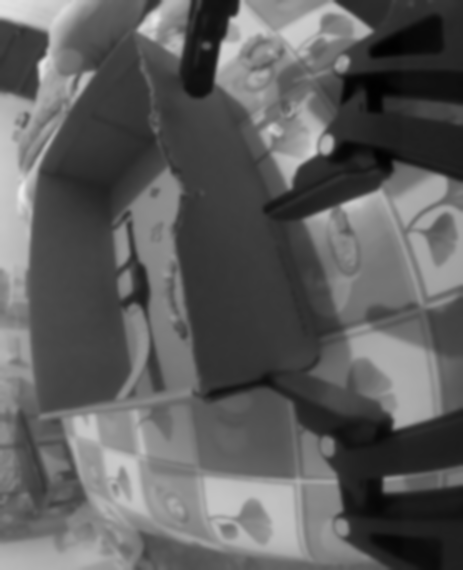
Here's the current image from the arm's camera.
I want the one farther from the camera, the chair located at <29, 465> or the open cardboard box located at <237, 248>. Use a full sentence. Depth comparison of the chair located at <29, 465> and the open cardboard box located at <237, 248>: the farther is the chair.
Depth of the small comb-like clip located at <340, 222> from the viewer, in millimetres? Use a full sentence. The small comb-like clip located at <340, 222> has a depth from the camera of 185 mm.
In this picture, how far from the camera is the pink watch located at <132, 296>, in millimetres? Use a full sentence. The distance between the lens and the pink watch located at <132, 296> is 290 mm.
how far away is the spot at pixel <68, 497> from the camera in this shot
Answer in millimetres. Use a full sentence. Along the camera's viewing axis, the spot at pixel <68, 497> is 1097 mm out.
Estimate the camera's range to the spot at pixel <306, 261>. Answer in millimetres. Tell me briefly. The depth of the spot at pixel <306, 261> is 200 mm.
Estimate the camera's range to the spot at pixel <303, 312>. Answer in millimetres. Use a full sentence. In this image, the depth of the spot at pixel <303, 312> is roughly 181 mm.
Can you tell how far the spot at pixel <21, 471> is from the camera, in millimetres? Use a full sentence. The spot at pixel <21, 471> is at a depth of 953 mm.
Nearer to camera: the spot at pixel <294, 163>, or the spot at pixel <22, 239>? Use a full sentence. Between the spot at pixel <294, 163> and the spot at pixel <22, 239>, the lens is nearest to the spot at pixel <294, 163>.
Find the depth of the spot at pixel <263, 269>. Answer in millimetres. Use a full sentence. The estimated depth of the spot at pixel <263, 269> from the camera is 157 mm.
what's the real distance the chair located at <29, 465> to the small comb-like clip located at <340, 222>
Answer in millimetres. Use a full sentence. Measured in 3D, the distance from the chair located at <29, 465> to the small comb-like clip located at <340, 222> is 1390 mm.
